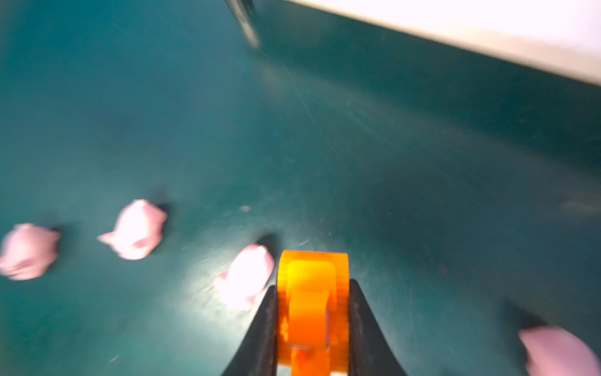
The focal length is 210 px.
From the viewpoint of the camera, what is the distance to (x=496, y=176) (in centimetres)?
16.9

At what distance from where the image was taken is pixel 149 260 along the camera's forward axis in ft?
0.696

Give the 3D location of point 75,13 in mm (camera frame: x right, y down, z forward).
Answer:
(-285, -205, 262)

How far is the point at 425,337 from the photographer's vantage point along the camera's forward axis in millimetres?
168

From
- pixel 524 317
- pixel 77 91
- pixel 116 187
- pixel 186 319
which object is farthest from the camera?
pixel 77 91

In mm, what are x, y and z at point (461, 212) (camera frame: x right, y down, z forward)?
(129, 18, 171)

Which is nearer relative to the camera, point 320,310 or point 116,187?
point 320,310

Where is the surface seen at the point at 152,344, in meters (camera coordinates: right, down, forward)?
(-0.133, 0.130, 0.204)

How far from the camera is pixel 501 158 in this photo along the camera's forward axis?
16.9cm

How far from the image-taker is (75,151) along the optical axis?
0.240 metres

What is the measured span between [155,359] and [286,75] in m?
0.272

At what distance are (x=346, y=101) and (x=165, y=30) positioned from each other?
0.726 ft

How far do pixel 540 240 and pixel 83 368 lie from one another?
1.317ft

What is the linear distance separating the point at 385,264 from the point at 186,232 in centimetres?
18.0

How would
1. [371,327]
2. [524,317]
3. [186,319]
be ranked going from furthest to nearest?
[186,319], [524,317], [371,327]

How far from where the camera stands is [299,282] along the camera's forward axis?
83mm

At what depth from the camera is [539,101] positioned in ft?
0.551

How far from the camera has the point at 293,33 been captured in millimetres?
210

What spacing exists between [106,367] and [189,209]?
0.492 ft

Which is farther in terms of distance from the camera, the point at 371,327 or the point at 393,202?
the point at 393,202

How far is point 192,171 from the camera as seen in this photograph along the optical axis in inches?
8.40

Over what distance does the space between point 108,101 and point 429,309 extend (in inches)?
14.52
